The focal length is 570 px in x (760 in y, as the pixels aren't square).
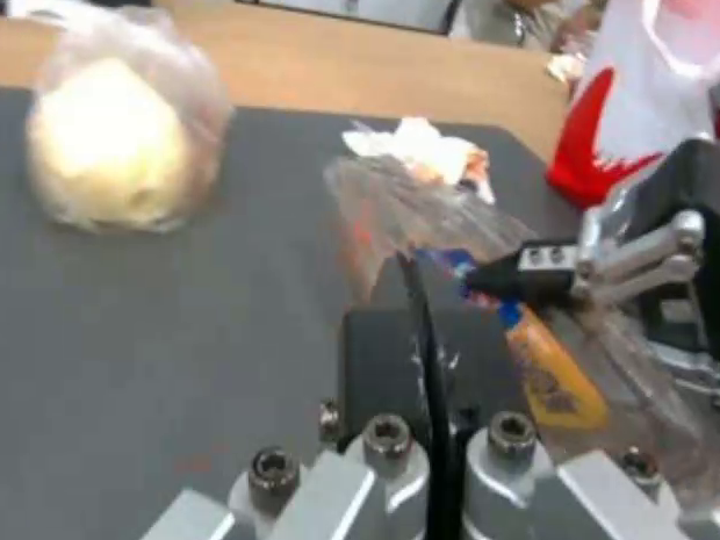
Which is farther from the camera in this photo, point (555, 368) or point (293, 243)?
point (293, 243)

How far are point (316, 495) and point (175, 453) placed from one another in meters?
0.133

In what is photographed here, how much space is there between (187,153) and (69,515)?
0.160 meters

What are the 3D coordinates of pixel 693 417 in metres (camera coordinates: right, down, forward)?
(0.132, 0.044, 0.221)

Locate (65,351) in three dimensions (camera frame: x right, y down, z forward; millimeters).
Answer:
(-115, 24, 219)

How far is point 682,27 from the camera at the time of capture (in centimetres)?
32.4

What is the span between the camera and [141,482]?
187mm

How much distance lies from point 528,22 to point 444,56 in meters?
1.375

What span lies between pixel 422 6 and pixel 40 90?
3413 millimetres

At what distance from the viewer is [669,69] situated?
29.7 cm

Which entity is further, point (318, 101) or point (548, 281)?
point (318, 101)

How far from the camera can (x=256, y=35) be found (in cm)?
59.9

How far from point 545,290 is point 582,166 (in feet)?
0.702

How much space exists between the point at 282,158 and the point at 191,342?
16.6 cm

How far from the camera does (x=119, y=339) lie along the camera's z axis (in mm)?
230

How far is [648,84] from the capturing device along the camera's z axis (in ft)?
1.177

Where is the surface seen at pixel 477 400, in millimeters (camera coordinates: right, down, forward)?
(22, 18, 104)

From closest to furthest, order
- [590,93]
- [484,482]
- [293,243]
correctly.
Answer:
[484,482], [293,243], [590,93]

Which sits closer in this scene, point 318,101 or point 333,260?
point 333,260

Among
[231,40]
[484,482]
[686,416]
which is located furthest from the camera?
[231,40]

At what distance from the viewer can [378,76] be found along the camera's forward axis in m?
0.591

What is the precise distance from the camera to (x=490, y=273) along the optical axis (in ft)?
0.844

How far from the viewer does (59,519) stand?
17.1cm
